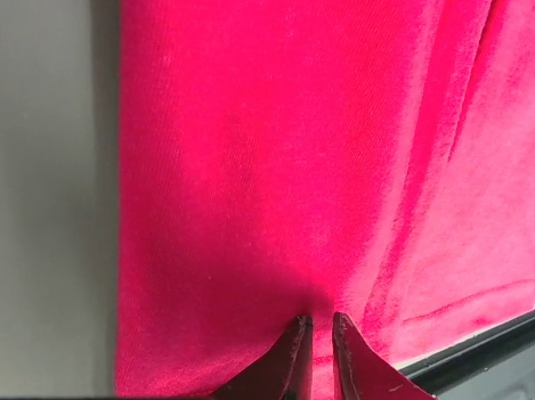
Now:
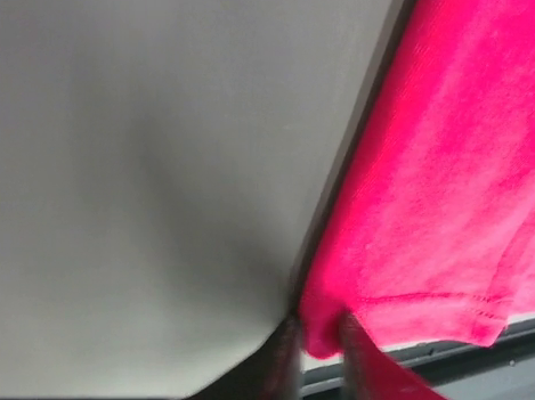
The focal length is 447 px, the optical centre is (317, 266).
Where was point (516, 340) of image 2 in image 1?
[435, 371]
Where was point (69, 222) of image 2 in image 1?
out of view
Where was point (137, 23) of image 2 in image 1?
out of view
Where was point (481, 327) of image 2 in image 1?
hidden
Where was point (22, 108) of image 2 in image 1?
out of view
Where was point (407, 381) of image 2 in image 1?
on the gripper
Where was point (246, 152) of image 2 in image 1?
out of view
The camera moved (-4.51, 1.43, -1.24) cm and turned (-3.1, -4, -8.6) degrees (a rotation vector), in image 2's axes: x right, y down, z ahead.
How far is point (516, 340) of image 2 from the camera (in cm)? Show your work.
In image 1: (435, 371)
Lens distortion: small
Corrected for the turn = (435, 371) rotated by (3.1, 4, 8.6) degrees = (452, 367)
Parallax in x = 452 - 516 = -64 px
Pixels from centre = 452 - 317 = 135 px
Depth = (focal length * move right - pixels from centre * move ahead) / parallax = (447 * (-4.51) - 135 * (-1.24)) / (-64) = (-2015.97 - (-167.4)) / (-64) = -1848.57 / (-64) = 28.9 cm
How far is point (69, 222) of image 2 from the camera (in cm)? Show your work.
In image 1: out of view, so can't triangulate
Depth by eye: about 9.2 cm
